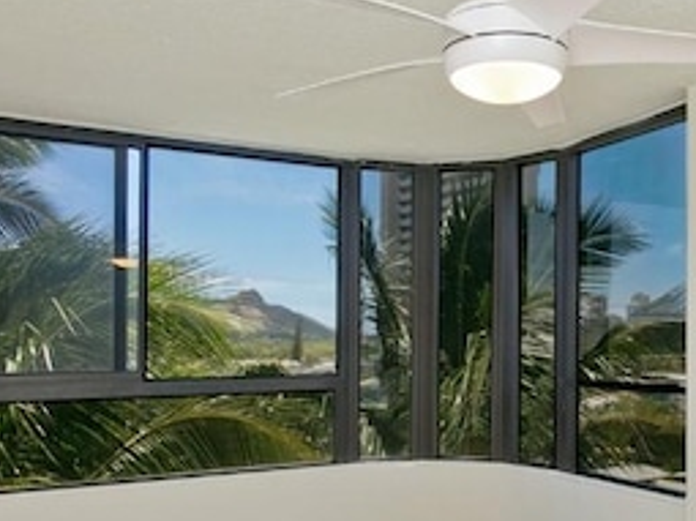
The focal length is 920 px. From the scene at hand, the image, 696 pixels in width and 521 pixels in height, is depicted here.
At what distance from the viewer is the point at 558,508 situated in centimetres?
427

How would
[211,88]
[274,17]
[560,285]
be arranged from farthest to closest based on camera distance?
[560,285], [211,88], [274,17]

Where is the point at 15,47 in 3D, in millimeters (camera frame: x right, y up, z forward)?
(-1061, 682, 3311)

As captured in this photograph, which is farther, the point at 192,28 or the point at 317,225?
the point at 317,225

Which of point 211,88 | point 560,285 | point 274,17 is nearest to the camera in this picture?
point 274,17

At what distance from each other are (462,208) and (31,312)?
2170 mm

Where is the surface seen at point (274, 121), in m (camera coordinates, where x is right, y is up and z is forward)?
(-0.30, 0.60, 4.21)

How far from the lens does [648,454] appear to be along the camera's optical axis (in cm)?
384

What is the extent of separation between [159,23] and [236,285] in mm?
1999

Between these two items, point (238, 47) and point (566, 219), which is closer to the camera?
point (238, 47)

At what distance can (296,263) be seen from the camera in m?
4.91

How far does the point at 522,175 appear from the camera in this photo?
4788 mm

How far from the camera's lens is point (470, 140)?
441cm

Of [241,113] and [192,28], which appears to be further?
[241,113]

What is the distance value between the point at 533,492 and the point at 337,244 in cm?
167

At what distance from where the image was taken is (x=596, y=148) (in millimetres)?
4303

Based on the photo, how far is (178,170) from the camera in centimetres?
471

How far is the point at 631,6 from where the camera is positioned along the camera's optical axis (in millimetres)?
2615

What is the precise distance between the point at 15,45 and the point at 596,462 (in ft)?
9.56

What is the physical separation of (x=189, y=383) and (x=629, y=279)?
2.18 meters

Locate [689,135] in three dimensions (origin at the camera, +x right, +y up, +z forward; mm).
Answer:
(1315, 488, 3429)

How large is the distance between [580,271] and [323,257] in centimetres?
138

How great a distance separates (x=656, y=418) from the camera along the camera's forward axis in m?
3.80
